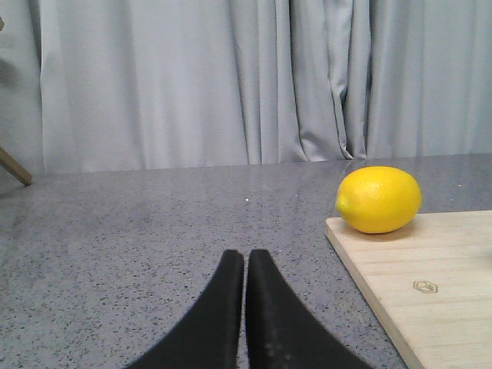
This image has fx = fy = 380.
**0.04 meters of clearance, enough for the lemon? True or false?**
False.

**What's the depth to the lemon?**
Its depth is about 0.341 meters.

